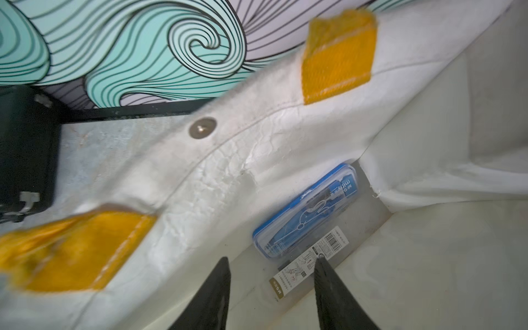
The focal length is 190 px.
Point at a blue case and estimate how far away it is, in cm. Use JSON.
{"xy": [325, 198], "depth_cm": 23.4}
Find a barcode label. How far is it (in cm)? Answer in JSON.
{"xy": [330, 238], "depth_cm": 24.4}
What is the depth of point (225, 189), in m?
0.12
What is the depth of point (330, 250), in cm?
24.1
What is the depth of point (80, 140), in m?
0.34
